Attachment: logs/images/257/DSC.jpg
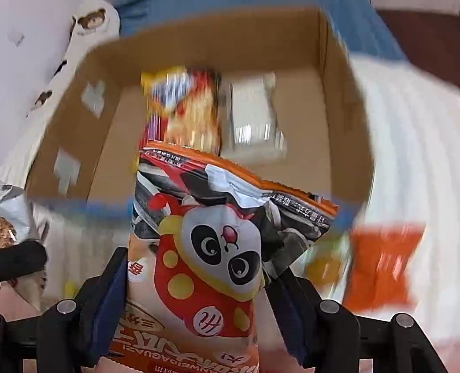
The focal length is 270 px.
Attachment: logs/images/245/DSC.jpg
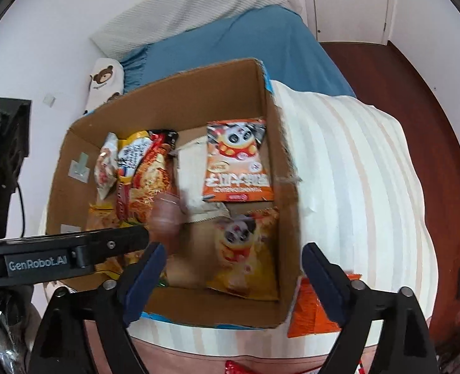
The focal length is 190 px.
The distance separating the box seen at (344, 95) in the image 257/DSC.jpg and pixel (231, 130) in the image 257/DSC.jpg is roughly 13 centimeters.
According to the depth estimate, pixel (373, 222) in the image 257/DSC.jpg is 26 centimeters from the camera.
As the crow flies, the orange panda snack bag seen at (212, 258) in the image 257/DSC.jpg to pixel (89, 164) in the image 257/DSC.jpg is 31 centimeters.
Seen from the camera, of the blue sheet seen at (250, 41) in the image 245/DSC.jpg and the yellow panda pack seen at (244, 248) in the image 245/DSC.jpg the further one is the blue sheet.
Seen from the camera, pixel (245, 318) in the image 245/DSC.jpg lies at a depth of 13 centimeters.
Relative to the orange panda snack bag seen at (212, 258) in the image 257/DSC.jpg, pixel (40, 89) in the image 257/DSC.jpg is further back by 95 centimeters.
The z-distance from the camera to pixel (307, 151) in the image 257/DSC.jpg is 30 centimeters.
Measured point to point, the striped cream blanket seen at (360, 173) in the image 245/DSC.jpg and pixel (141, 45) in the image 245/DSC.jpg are 168 centimeters apart.
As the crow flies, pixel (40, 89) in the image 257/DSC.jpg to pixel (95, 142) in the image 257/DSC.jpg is 108 centimeters.
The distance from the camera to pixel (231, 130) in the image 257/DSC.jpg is 30 centimeters.
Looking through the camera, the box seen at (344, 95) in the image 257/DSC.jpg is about 27 centimeters away.
